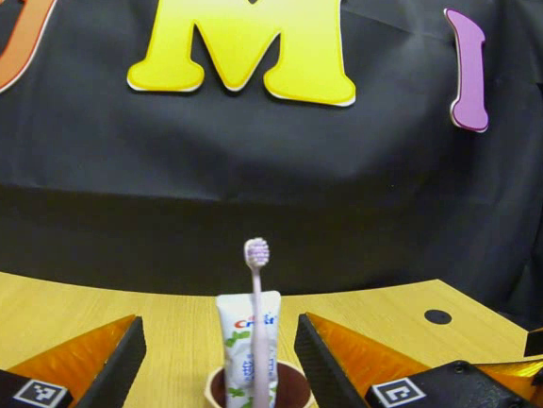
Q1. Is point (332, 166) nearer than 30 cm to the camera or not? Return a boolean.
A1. False

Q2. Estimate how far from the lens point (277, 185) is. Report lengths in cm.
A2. 45.7 cm

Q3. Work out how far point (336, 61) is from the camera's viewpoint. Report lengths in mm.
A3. 448 mm

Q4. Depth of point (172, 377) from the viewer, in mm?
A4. 250 mm

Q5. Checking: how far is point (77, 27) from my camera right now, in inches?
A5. 13.8 in

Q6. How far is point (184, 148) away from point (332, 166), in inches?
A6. 9.2 in

